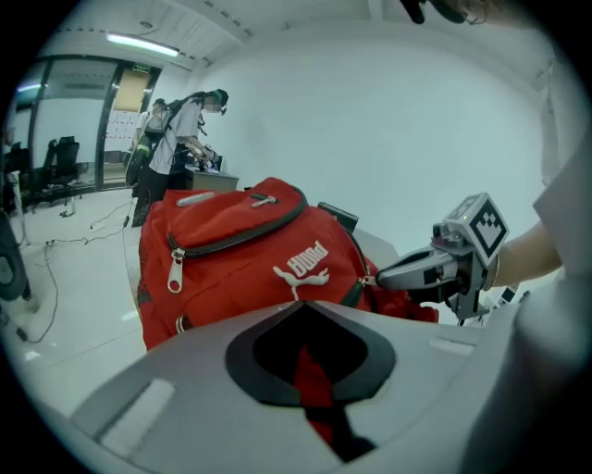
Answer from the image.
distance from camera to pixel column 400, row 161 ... 0.716 m
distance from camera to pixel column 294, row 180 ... 1.064 m
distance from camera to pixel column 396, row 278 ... 0.163 m
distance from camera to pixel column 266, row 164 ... 1.141 m
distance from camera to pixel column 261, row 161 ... 1.161 m
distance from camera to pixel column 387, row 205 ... 0.819 m
